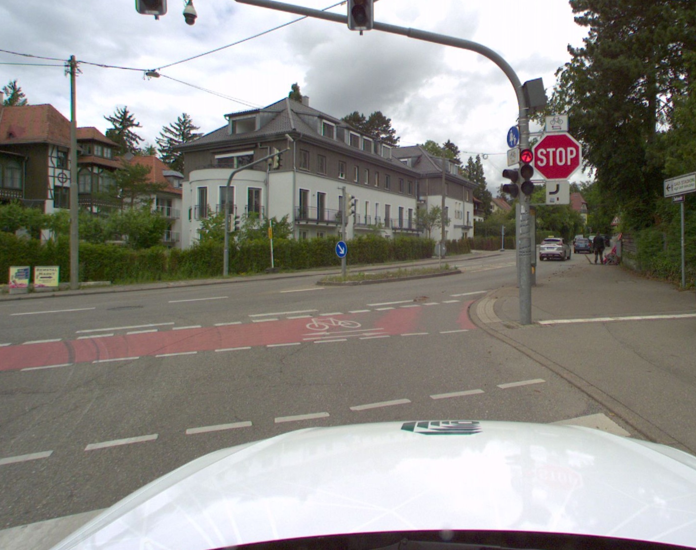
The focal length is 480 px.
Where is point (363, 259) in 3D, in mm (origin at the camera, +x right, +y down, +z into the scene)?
(1285, -1108, 33437)

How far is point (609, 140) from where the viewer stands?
60.7 ft

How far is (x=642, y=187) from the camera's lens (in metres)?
17.2

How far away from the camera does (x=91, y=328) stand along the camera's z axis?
10050mm

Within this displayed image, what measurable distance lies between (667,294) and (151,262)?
75.3 ft

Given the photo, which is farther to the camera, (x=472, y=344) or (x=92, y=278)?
(x=92, y=278)

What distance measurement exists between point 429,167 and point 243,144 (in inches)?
1083

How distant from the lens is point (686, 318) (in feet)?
26.5

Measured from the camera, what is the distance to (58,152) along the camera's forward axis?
47.9 meters

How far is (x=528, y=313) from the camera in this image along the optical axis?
332 inches

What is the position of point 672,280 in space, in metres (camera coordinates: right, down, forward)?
(10.22, 0.22, 13.62)

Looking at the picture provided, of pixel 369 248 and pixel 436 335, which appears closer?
pixel 436 335

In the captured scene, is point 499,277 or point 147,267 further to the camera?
point 147,267

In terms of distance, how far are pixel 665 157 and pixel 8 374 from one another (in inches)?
643

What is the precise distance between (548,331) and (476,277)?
1151 centimetres

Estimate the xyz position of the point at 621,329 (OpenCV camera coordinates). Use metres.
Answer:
(4.59, 0.92, 7.45)

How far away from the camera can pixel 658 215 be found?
16.3 m

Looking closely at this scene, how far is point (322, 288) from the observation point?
16378 millimetres

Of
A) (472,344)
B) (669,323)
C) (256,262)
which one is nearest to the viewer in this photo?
(472,344)

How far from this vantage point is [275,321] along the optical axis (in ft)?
32.4

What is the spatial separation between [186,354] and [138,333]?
7.94 ft

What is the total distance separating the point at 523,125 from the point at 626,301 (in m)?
5.07

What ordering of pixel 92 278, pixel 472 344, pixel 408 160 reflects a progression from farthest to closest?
pixel 408 160, pixel 92 278, pixel 472 344
